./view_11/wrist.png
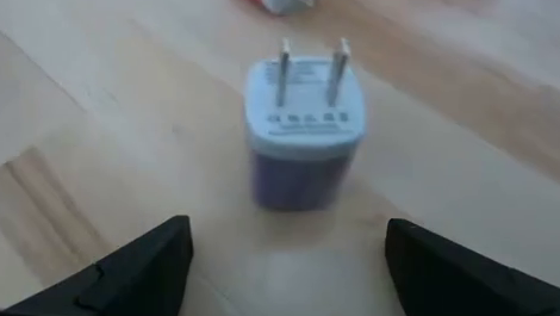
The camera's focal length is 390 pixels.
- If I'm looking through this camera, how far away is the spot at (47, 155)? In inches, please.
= 4.8
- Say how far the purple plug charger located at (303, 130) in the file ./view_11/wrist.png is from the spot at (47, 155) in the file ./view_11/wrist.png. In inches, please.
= 3.4
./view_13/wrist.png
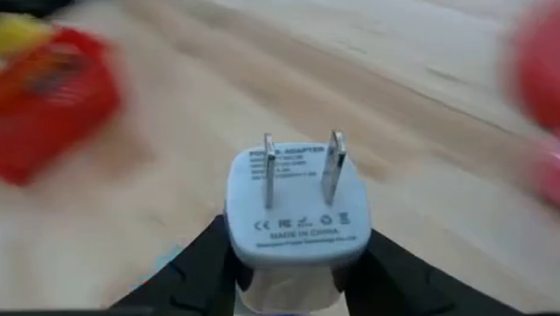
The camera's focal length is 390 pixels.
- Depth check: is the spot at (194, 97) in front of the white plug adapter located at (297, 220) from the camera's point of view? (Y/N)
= N
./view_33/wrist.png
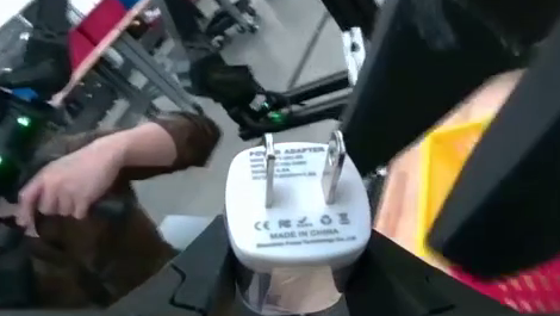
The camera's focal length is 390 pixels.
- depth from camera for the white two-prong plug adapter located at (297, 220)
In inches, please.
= 3.1
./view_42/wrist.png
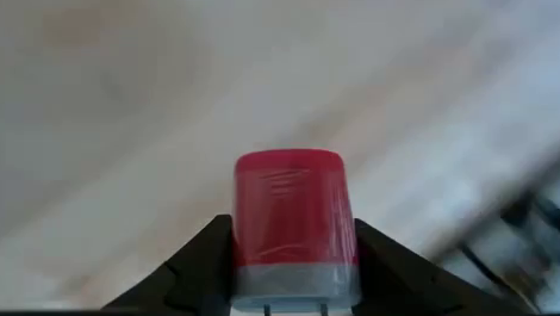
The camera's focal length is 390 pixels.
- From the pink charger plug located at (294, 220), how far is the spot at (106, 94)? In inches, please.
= 2.9
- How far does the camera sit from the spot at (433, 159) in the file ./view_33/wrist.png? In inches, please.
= 11.9
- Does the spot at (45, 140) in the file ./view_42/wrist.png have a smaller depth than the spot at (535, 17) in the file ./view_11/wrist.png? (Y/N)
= Y
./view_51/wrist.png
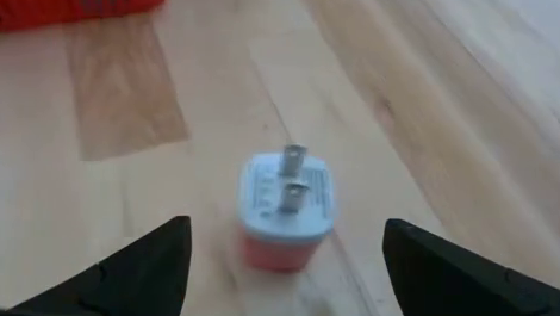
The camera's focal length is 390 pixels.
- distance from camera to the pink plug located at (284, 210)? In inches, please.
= 4.6
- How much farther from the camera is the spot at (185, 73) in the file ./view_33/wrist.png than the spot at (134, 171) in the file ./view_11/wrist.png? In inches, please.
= 17.2
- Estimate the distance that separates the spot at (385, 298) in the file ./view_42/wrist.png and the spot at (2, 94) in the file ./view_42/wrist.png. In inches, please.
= 4.2
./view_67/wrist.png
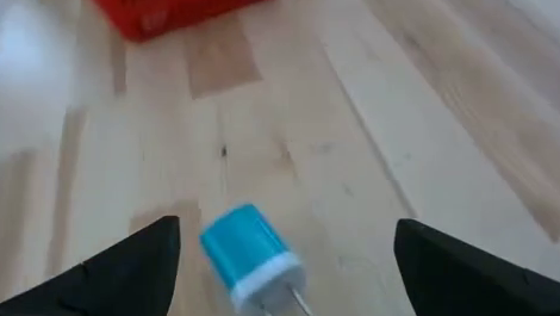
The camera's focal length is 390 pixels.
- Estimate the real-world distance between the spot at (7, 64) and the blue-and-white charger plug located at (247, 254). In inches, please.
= 11.4
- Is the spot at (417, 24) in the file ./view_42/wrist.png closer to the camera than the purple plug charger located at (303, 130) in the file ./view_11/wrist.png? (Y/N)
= N
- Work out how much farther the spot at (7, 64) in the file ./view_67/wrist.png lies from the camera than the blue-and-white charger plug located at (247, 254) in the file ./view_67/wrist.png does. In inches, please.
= 6.4
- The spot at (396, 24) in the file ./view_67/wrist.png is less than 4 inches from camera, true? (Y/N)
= N
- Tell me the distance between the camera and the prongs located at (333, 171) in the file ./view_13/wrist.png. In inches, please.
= 3.1
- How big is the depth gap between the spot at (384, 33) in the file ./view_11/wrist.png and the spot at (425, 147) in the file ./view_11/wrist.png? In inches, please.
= 1.3
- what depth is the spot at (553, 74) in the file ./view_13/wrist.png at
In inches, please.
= 9.1
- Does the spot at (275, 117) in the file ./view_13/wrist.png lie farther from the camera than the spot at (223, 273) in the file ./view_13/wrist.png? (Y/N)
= Y
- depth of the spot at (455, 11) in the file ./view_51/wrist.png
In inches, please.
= 9.7
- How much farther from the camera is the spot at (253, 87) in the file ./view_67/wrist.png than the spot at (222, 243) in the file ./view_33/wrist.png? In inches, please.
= 6.2
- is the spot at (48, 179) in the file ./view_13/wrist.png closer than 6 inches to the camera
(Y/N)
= N
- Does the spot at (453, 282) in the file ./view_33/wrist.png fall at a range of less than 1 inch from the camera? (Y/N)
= N
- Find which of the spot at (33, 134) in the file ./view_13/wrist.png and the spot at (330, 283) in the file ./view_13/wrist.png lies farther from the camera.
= spot at (33, 134) in the file ./view_13/wrist.png
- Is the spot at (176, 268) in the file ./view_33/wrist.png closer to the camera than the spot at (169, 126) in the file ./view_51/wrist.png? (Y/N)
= Y
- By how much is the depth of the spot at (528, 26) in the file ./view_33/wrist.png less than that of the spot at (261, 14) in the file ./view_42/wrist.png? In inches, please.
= 1.2
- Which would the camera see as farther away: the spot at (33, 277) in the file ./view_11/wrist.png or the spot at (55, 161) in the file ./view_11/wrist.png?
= spot at (55, 161) in the file ./view_11/wrist.png
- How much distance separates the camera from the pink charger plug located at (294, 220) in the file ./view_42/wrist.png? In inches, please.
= 3.2
